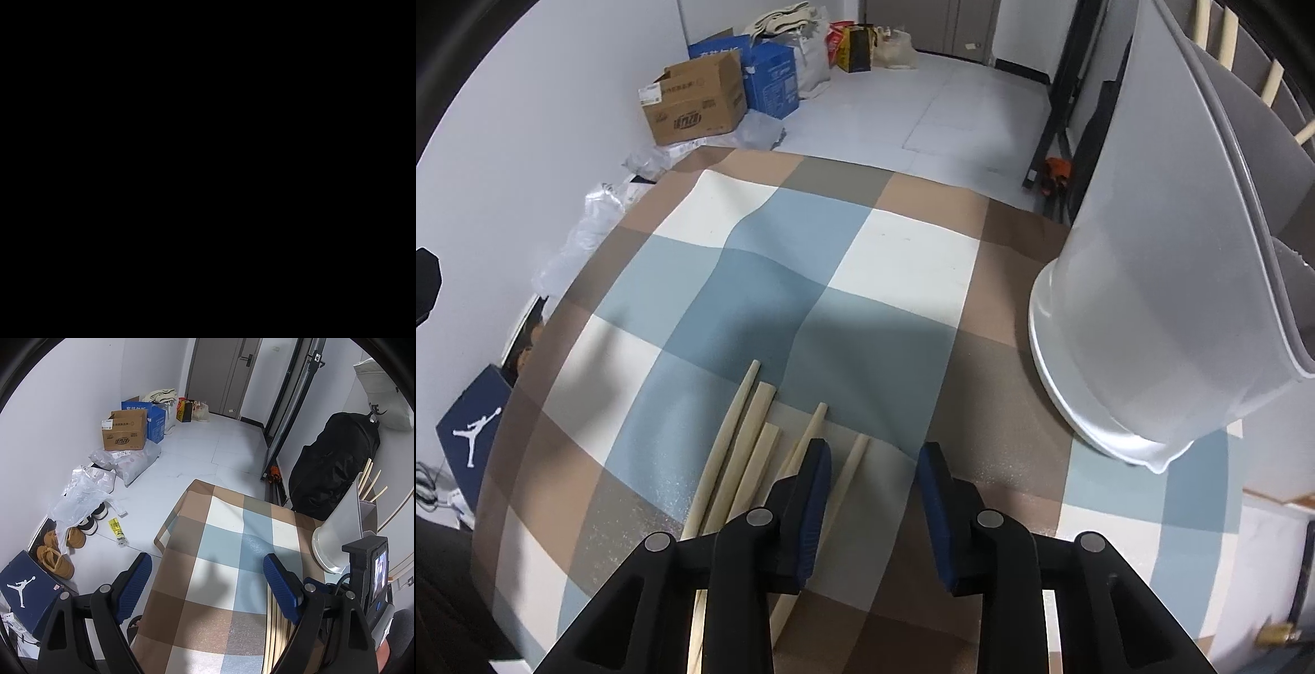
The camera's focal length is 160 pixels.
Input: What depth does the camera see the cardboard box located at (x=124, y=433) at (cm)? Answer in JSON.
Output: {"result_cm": 74.3}
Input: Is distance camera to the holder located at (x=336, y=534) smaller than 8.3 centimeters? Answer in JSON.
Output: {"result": false}
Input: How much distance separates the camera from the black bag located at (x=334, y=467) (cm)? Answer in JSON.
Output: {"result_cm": 34.8}
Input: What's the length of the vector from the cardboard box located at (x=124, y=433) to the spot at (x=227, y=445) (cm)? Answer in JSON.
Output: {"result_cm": 91.8}
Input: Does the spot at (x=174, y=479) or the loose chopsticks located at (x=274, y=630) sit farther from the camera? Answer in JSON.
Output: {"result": "spot at (x=174, y=479)"}
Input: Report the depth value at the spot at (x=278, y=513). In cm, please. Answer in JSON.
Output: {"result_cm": 30.6}
